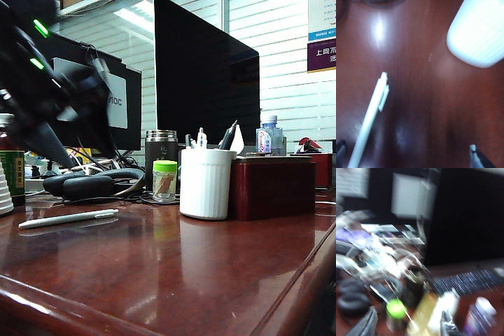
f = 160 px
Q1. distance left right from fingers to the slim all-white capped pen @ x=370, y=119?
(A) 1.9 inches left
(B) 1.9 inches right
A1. (A) 1.9 inches left

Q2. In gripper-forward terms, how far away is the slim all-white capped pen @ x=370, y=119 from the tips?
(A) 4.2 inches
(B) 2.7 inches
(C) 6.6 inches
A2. (B) 2.7 inches

